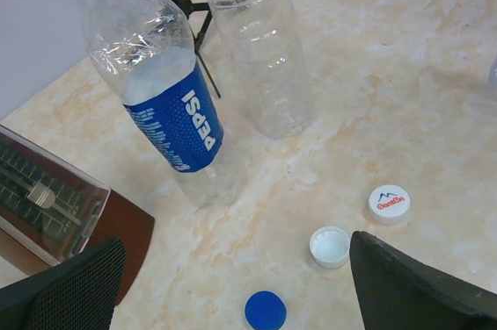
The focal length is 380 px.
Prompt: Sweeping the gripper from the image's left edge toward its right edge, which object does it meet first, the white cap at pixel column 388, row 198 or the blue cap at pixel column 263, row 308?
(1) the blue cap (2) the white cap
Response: (1) the blue cap

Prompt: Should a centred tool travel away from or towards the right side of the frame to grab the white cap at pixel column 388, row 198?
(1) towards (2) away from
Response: (1) towards

